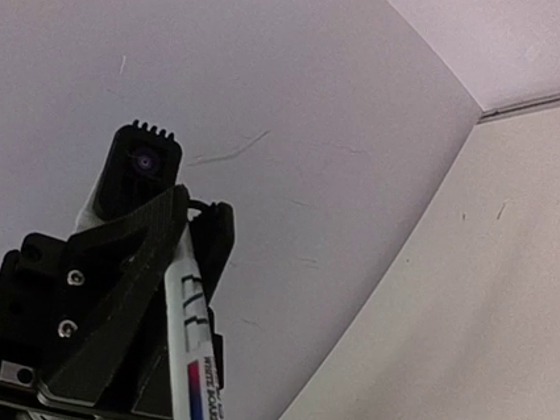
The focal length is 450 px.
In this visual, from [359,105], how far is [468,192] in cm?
20.0

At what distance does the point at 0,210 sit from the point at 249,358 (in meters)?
0.376

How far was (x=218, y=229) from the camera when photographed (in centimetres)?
12.6

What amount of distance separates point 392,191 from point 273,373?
31.4 centimetres

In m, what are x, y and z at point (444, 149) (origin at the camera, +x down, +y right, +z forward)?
(-0.101, 0.270, 0.709)

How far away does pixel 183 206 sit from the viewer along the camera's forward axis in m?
0.118

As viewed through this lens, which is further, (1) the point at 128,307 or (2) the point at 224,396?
(2) the point at 224,396

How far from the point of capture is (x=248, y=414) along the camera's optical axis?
0.577 metres

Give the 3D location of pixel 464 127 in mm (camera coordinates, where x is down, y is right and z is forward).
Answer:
(-144, 316, 729)

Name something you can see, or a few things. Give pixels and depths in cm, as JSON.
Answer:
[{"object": "marker", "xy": [199, 414], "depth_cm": 8.4}]

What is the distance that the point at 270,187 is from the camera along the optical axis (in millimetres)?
600

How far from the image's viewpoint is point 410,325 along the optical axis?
1.679ft

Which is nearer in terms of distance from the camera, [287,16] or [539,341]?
[539,341]

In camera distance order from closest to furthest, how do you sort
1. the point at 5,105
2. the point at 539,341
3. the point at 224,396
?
the point at 539,341, the point at 5,105, the point at 224,396

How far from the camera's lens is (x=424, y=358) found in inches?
17.81

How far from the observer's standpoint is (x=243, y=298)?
58.1 cm

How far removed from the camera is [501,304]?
0.421 metres

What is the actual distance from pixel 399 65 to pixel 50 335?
2.202 feet
